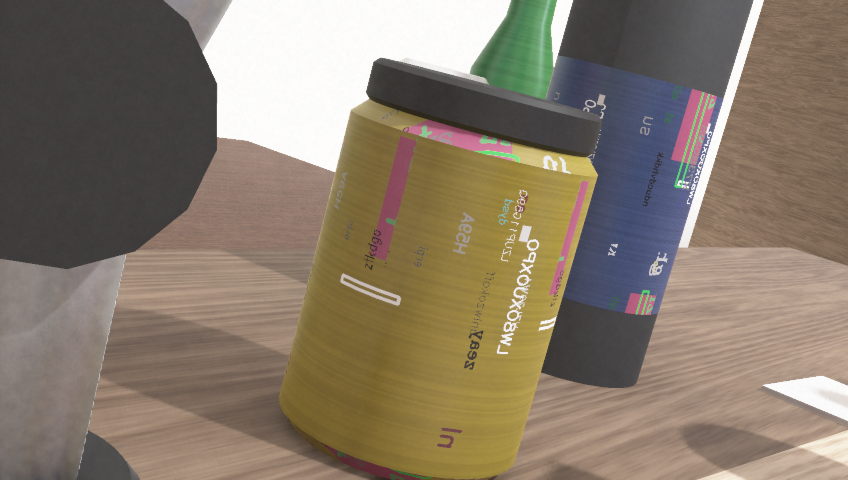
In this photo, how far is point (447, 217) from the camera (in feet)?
1.126

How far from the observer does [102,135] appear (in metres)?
0.191

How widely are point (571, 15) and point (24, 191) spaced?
0.408 m

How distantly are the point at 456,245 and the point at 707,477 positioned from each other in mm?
181

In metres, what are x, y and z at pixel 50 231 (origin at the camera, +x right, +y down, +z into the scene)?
(-0.066, -0.001, 0.191)

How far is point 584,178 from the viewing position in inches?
14.19

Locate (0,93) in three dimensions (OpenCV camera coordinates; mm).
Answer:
(-71, -25, 182)

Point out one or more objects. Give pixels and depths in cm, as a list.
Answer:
- jar [438,275]: 34.6 cm

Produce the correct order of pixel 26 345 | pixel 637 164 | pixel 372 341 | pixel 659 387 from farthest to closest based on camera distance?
pixel 659 387 → pixel 637 164 → pixel 372 341 → pixel 26 345

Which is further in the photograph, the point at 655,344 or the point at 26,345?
the point at 655,344

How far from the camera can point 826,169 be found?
4.997 meters

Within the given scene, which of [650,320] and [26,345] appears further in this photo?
[650,320]

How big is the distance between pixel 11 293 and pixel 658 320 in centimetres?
62.3

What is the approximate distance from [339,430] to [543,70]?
1.387 ft

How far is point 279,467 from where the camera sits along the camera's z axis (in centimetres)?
35.0

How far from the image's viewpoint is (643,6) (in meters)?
0.519

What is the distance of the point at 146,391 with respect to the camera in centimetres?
38.4

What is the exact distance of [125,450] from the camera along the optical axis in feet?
1.090
